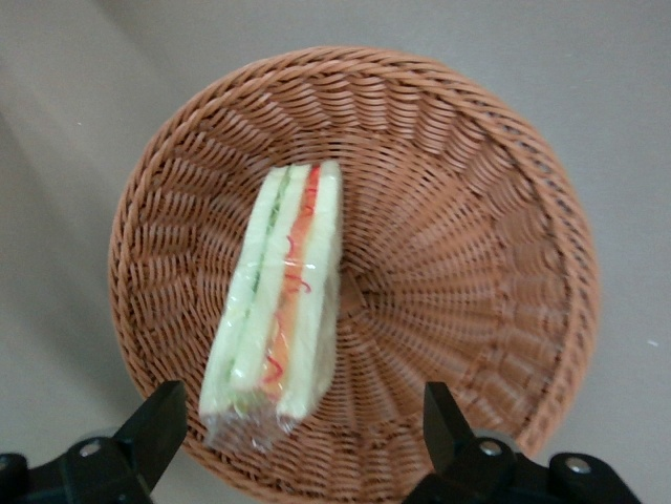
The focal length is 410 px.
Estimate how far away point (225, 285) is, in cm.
29.2
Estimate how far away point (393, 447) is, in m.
0.28
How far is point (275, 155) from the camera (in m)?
0.27
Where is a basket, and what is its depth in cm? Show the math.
Pixel: (472, 242)
Edge pixels: (124, 355), (574, 193)
Size in pixels = √((574 - 124)² + (355 - 193)²) = 478 px
Actual size ≈ 29.0 cm
Distance from the camera = focal length × actual size / size in pixels = 410 × 29.0 / 478 = 24.9 cm
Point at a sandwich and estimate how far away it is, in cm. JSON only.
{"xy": [285, 299], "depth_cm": 20.1}
